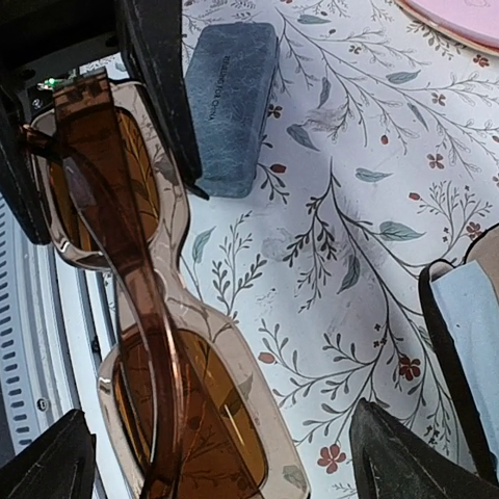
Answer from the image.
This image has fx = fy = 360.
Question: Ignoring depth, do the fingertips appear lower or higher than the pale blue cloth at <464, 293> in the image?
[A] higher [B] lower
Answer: [B]

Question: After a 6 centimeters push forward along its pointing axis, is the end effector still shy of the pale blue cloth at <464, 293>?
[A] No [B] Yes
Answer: [B]

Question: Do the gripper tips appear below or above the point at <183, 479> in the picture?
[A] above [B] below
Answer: [A]

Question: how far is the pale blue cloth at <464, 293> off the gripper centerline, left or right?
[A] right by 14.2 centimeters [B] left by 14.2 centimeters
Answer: [A]

